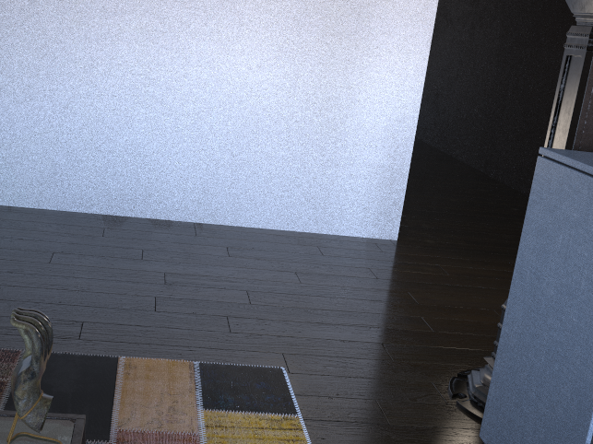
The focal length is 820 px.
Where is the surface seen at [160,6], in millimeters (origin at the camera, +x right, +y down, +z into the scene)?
(-655, -1041, 3916)

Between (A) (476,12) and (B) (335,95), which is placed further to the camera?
(A) (476,12)

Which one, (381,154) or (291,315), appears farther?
(381,154)

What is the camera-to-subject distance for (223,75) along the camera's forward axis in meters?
4.05

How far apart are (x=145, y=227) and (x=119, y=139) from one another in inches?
18.4

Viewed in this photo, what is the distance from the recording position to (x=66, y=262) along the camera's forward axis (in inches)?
131

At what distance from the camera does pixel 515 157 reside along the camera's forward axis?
21.5 ft

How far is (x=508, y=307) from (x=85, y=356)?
49.2 inches

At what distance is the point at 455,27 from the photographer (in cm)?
808

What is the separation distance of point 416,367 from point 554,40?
4059 mm

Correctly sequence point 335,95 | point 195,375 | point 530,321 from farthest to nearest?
point 335,95 > point 195,375 > point 530,321

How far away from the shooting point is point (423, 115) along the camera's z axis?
8.74m

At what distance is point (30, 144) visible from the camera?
13.1ft

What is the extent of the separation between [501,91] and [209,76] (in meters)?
3.59

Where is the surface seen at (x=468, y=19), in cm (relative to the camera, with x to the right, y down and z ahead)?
(160, -190, 777)

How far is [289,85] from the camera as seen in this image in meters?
4.12

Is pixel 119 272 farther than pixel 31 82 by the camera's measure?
No

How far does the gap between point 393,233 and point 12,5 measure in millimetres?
2245

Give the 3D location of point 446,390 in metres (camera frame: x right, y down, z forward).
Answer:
(0.48, 0.54, 2.64)

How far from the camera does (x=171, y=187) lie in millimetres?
4155

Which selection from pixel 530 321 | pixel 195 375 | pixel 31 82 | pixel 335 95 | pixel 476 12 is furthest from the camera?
pixel 476 12

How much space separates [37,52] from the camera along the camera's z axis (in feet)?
12.7

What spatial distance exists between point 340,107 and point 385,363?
177 centimetres
